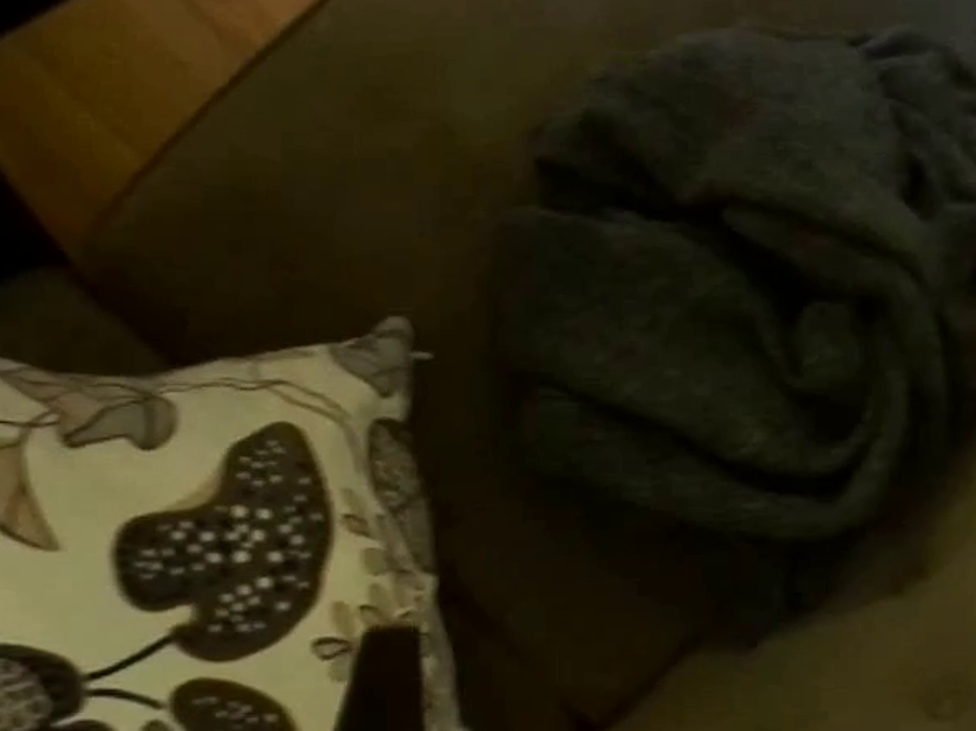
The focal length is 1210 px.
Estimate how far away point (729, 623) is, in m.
0.93
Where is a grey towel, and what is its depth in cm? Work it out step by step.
Location: (756, 260)
Opposite edges: (542, 135), (973, 403)
Apparent size = √((973 - 542)² + (403 - 135)²) = 508 px
Physical size ≈ 36.3 cm
Depth = focal length × physical size / apparent size = 1210 × 36.3 / 508 = 86.5 cm
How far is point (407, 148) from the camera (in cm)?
92.5
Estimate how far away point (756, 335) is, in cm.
80.7
